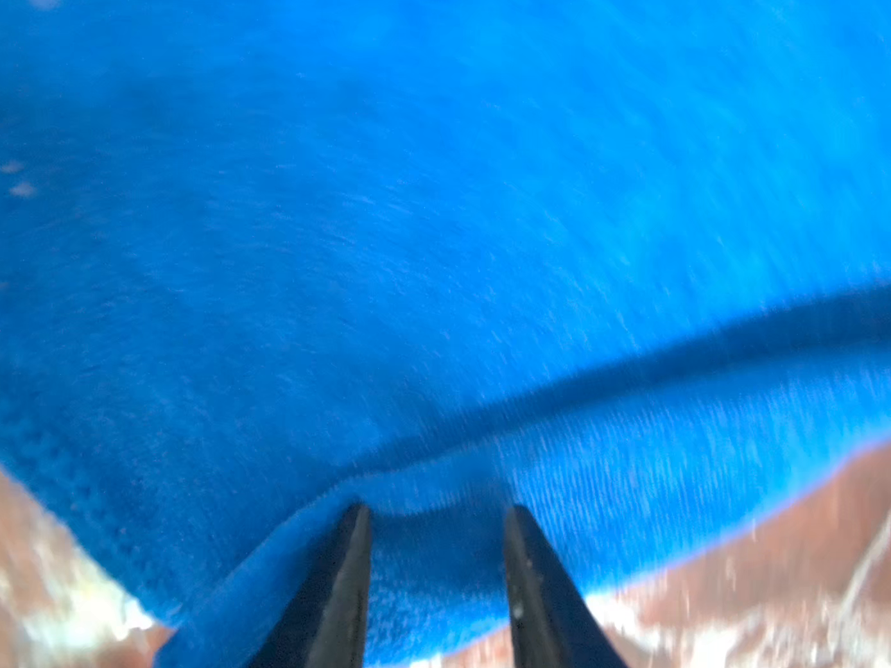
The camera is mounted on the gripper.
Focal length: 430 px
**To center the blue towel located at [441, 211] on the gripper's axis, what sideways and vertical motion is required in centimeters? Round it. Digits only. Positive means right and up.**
[+0, +6]

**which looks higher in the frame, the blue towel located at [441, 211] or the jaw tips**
the blue towel located at [441, 211]

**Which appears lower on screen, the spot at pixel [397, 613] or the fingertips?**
the spot at pixel [397, 613]

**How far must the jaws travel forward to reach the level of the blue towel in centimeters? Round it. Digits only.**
3

